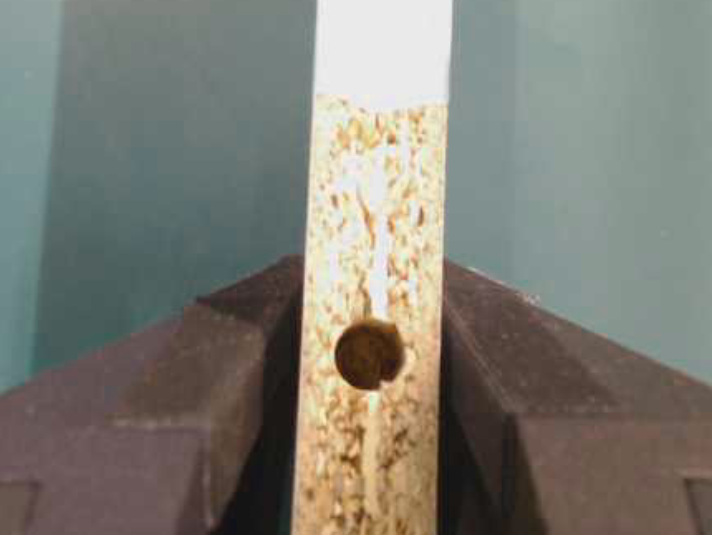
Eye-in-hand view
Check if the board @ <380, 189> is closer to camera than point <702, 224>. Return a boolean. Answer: true
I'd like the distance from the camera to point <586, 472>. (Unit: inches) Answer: roughly 3.1 in
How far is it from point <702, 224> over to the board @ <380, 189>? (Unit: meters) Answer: roughly 0.065 m
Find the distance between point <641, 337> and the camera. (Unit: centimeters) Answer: roughly 17.5 cm
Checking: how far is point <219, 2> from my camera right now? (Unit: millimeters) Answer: roughly 177 mm
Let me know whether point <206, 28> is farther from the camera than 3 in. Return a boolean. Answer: true
